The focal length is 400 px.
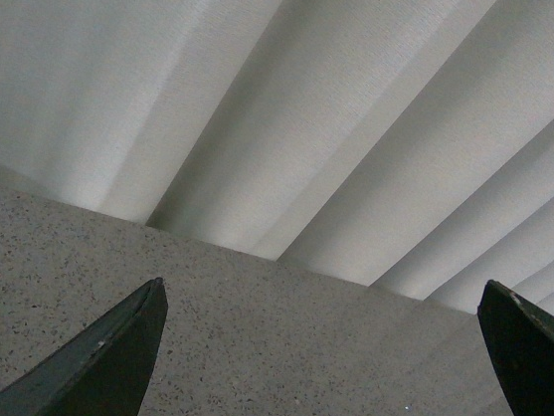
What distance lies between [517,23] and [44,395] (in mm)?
423

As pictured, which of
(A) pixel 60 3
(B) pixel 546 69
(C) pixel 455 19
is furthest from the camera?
(B) pixel 546 69

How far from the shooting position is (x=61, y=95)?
1.016 ft

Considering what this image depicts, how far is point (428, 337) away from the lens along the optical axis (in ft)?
1.703

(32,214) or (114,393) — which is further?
(32,214)

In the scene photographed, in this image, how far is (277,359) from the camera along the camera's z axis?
32.7cm

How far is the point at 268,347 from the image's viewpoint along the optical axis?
332 mm

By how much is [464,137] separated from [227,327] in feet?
0.970

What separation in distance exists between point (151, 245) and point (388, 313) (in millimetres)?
316

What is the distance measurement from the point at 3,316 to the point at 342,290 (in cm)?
35.6

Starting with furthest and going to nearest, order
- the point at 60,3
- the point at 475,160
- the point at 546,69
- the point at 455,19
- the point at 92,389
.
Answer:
the point at 475,160, the point at 546,69, the point at 455,19, the point at 60,3, the point at 92,389

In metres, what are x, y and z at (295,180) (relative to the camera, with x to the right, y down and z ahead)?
(0.018, -0.025, 0.368)

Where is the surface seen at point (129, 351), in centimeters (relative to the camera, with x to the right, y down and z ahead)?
(-3.0, 2.9, 8.1)

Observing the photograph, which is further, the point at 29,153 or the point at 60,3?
the point at 29,153

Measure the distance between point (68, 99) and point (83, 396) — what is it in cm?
29.9

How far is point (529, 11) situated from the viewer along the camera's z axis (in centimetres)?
33.9

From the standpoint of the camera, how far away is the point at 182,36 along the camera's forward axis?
10.14 inches

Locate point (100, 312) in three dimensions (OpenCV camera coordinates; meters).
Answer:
(-0.116, 0.069, 0.261)

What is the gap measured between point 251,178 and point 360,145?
106 mm

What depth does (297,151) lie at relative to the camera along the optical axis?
1.153ft

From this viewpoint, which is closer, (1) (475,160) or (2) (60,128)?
(2) (60,128)

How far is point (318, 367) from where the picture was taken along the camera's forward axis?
350mm

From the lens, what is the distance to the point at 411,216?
0.448 metres
